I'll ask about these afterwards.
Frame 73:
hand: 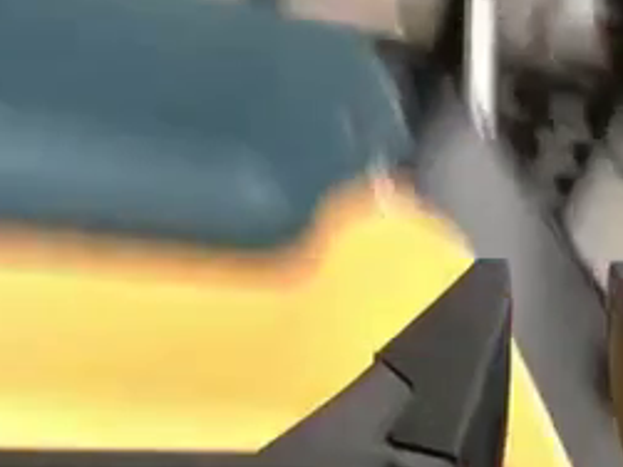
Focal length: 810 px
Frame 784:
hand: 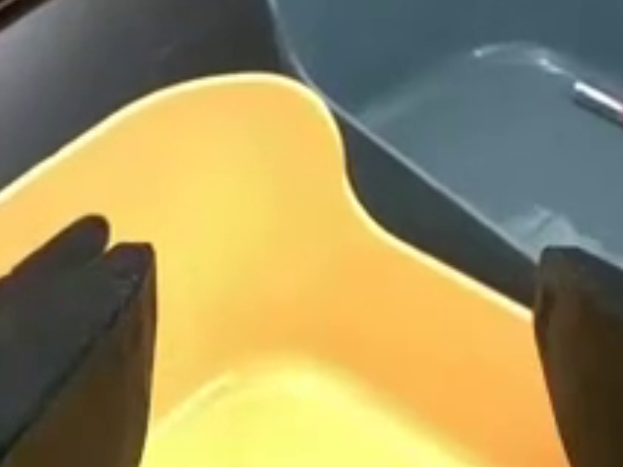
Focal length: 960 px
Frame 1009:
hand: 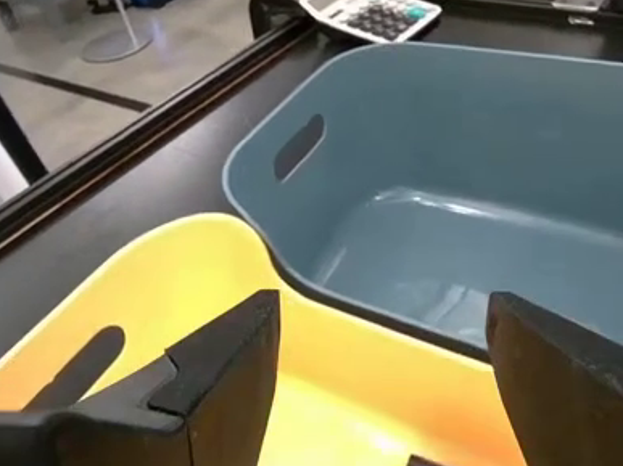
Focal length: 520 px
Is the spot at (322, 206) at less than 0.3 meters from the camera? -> Nope
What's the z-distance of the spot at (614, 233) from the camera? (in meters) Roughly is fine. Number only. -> 0.36
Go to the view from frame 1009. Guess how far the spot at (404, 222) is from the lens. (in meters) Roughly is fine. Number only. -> 0.41
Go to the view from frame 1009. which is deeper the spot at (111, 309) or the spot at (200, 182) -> spot at (200, 182)
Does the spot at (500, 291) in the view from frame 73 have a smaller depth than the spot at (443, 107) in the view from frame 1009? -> Yep
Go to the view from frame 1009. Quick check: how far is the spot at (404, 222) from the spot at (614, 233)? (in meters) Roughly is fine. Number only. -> 0.15
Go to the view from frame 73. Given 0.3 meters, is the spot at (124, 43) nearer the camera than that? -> Nope
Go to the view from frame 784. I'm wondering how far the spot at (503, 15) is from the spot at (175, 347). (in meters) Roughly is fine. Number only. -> 0.26
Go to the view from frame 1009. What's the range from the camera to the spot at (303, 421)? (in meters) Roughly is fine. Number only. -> 0.30
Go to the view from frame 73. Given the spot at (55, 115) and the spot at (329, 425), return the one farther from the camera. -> spot at (55, 115)
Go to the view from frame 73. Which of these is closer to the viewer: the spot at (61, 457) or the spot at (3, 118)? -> spot at (61, 457)
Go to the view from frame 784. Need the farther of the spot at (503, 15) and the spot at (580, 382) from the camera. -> spot at (503, 15)
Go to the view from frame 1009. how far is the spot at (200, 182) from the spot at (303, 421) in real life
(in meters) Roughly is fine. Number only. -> 0.28
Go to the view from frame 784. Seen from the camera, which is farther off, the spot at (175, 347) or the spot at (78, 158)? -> spot at (175, 347)
